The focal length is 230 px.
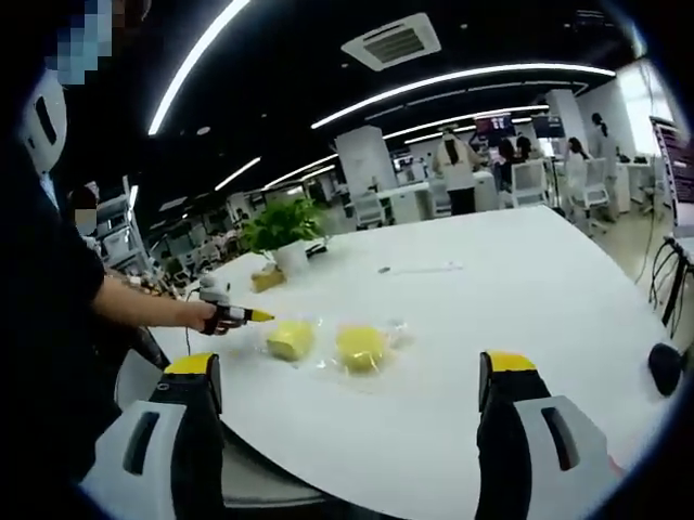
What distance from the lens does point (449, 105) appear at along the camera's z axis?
14.897ft

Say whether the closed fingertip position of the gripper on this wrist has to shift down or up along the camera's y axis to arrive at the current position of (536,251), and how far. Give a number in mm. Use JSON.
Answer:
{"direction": "up", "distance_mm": 66}

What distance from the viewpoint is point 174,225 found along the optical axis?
14.969 feet

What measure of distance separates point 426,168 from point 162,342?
575.1 centimetres

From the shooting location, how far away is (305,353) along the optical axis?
1.390 ft

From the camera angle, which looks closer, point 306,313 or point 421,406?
point 421,406

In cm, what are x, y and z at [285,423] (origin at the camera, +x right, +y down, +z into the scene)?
(-9.3, 24.8, 26.4)

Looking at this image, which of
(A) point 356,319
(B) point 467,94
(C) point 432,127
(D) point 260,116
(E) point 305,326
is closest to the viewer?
(E) point 305,326

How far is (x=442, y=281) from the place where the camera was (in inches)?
20.89

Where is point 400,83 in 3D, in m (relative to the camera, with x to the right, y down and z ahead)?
(0.888, -2.945, 3.048)

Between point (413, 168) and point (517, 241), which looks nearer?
point (517, 241)

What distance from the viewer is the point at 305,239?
3.068ft

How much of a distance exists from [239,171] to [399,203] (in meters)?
3.966

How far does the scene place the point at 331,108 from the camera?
377.2 cm

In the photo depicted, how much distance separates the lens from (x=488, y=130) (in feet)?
7.839

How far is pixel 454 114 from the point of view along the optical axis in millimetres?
4661

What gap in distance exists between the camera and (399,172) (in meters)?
5.381

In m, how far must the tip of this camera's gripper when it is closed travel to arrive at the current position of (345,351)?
0.244

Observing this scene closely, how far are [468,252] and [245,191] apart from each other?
549.7cm

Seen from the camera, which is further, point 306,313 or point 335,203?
point 335,203

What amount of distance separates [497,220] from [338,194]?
490.4 centimetres

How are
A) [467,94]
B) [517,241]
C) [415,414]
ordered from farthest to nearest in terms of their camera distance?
1. [467,94]
2. [517,241]
3. [415,414]

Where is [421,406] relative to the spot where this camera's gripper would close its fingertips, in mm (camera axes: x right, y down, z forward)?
(82, 140, 111)

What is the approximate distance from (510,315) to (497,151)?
321.8cm

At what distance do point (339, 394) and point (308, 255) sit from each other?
34.94 inches

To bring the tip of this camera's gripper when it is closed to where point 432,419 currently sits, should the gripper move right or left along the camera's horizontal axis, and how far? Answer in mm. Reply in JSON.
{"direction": "right", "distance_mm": 91}

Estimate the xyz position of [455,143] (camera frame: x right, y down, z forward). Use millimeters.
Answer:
(1236, -1296, 2213)
